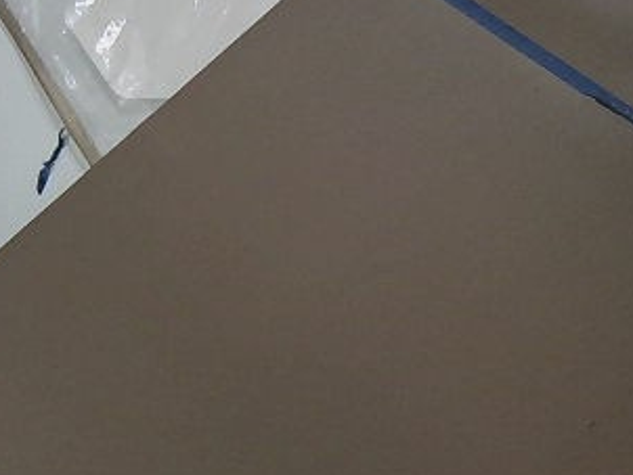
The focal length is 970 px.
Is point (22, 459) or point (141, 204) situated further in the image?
point (141, 204)

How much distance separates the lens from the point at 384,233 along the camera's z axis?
1.778ft

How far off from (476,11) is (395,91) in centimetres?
7.2

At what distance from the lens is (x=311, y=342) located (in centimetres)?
52.8

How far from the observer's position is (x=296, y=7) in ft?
2.042

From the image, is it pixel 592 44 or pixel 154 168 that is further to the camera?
pixel 154 168

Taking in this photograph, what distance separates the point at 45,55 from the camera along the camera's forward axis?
79.5cm

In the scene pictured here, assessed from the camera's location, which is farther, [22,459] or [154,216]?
[154,216]

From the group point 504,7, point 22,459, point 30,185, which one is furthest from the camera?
point 30,185

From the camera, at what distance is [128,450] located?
52.9 cm

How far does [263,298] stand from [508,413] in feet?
0.486

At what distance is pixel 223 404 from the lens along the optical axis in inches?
20.70

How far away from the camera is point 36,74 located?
79.0cm

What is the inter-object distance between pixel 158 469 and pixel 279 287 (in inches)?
4.54

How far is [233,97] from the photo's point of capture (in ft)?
1.989

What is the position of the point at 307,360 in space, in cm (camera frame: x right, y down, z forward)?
(-0.5, 6.6, 52.4)

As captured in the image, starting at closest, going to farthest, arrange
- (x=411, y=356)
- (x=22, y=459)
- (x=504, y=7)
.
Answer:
1. (x=411, y=356)
2. (x=22, y=459)
3. (x=504, y=7)

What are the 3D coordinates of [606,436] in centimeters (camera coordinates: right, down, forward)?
(13.9, 9.5, 46.9)

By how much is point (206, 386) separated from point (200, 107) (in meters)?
0.180

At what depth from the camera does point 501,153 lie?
54.3 centimetres

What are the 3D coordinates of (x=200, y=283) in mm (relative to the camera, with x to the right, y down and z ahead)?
(-66, 26, 559)

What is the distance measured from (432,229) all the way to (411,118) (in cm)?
7.3

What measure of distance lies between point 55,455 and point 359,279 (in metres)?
0.190
